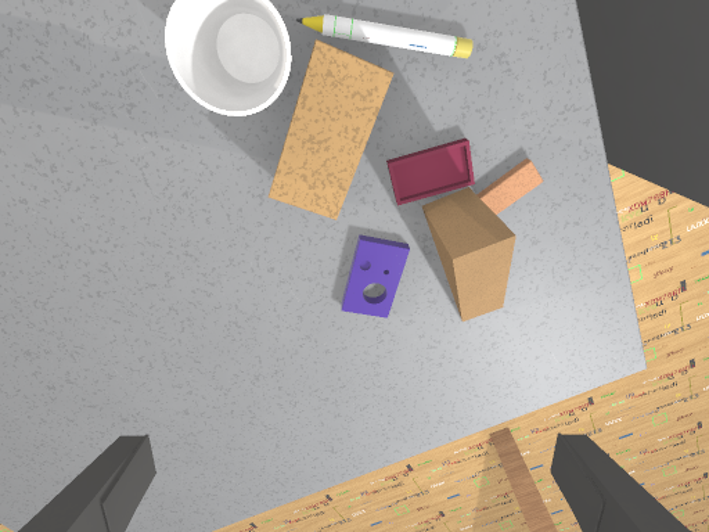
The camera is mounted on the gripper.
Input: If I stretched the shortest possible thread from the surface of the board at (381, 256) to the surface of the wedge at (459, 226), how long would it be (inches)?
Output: Around 1.0 in
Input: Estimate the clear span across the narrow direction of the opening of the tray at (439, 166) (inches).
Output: Around 1.4 in
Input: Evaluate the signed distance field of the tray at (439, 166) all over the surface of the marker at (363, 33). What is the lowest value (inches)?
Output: Around 2.6 in
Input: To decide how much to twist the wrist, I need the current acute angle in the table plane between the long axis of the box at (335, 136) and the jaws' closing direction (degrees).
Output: Around 69 deg
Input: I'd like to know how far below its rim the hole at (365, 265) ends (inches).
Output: Around 0.2 in
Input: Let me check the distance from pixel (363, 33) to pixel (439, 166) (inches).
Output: Around 5.2 in
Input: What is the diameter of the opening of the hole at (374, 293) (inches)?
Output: Around 1.0 in
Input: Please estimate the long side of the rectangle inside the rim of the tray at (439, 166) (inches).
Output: Around 2.7 in
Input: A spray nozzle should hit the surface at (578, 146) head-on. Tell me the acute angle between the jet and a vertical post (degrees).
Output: Around 0 deg
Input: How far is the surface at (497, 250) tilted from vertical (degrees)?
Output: Around 54 deg
